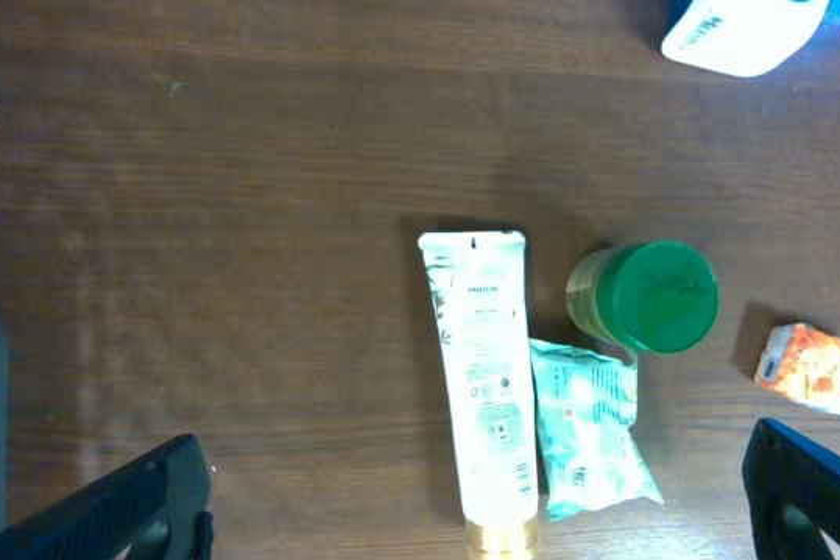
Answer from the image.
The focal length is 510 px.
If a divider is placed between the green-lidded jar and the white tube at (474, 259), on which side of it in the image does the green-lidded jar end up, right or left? Right.
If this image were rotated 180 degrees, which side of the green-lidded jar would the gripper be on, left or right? Right.
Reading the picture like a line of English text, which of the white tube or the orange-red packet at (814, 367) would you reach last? The orange-red packet.
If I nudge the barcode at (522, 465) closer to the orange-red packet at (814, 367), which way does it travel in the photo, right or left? Right.
